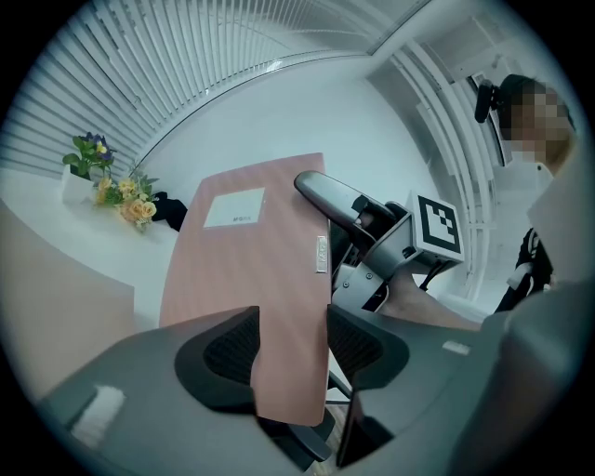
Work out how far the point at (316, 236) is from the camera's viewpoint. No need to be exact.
13 cm.

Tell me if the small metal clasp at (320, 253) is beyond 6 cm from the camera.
Yes.

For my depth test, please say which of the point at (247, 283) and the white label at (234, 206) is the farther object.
The white label at (234, 206).

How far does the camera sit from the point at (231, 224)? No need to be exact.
16 cm.

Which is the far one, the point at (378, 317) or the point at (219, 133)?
The point at (219, 133).

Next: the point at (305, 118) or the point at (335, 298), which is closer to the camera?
The point at (335, 298).

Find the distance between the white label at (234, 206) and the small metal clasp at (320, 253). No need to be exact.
13 cm.

